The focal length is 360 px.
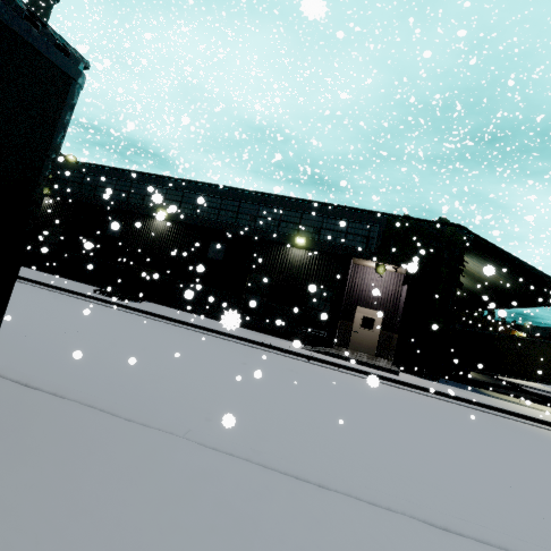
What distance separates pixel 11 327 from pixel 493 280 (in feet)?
80.2

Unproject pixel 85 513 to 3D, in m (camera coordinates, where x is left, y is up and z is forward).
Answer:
(1.58, -1.96, 3.18)

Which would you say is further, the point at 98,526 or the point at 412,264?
the point at 412,264

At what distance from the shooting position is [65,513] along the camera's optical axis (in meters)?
3.13

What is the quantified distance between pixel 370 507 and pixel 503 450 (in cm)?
727

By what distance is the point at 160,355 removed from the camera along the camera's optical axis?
1057cm

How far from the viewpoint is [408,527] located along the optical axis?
14.1 feet

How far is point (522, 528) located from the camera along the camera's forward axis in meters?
5.68

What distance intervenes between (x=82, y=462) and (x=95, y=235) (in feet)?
73.4

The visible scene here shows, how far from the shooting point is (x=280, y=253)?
20710mm

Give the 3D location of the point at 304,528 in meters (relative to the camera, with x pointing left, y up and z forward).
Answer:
(-0.28, -2.44, 3.77)

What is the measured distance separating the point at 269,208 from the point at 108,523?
19.2m

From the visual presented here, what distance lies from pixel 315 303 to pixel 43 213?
19.7m

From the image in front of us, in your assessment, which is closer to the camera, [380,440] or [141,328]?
[380,440]

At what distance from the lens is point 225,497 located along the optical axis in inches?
156

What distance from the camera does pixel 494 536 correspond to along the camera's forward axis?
456cm

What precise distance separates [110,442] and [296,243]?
16908 millimetres

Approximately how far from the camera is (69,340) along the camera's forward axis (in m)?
9.60

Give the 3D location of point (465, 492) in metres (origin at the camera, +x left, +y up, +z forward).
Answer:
(-3.15, -3.57, 6.45)

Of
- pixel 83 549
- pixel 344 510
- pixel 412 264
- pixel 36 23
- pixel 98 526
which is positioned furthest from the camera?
pixel 412 264

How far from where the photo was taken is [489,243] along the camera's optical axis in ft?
60.2

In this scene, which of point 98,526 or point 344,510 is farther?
point 344,510

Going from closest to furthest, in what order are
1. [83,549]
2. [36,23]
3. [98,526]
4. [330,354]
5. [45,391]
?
1. [36,23]
2. [83,549]
3. [98,526]
4. [45,391]
5. [330,354]
